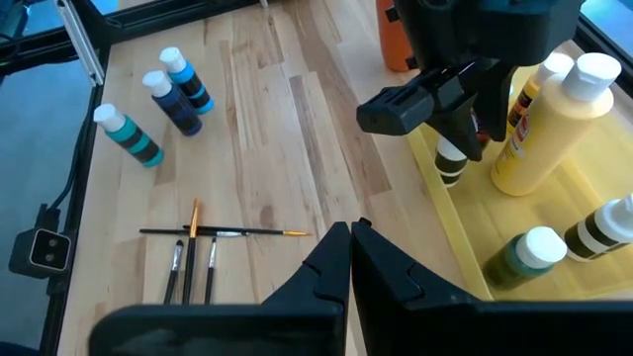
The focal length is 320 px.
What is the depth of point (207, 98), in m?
0.477
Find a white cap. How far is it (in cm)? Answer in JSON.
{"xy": [596, 69], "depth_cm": 22.2}
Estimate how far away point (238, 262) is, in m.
0.364
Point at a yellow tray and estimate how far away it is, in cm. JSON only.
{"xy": [485, 217], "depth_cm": 34.9}
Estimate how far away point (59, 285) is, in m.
0.378
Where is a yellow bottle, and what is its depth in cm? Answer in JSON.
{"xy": [557, 64], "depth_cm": 30.8}
